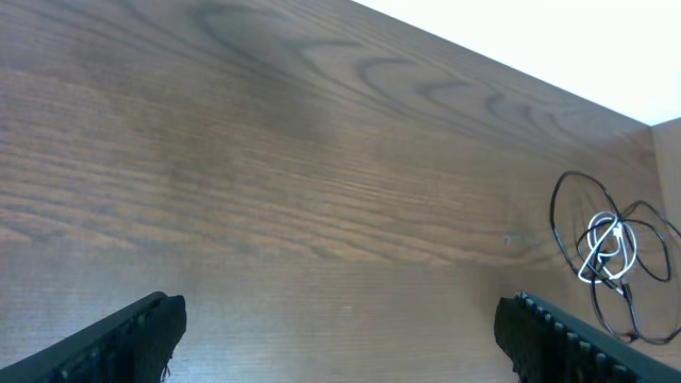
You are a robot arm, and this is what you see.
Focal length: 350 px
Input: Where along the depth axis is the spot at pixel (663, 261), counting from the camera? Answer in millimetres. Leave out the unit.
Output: 727
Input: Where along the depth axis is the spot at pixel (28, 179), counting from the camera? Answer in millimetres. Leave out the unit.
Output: 282
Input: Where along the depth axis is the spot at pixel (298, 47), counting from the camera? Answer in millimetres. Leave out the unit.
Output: 421
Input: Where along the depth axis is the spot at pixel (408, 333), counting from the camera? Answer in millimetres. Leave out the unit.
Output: 416
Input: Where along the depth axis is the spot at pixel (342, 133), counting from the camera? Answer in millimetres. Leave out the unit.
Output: 426
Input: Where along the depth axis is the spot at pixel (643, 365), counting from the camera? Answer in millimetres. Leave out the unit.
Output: 61
